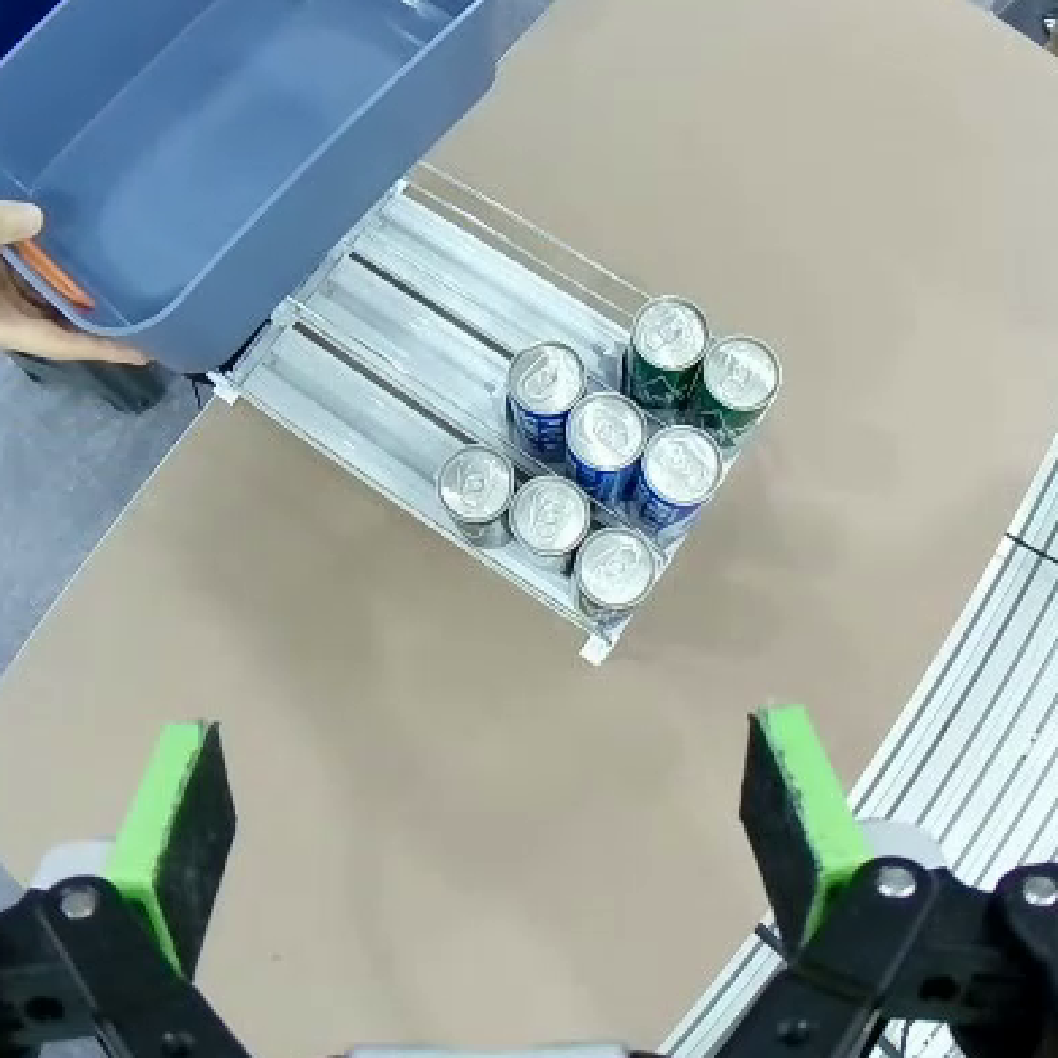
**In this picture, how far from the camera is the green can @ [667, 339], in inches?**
About 24.6 in

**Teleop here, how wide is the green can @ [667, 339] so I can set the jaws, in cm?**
About 4.7 cm

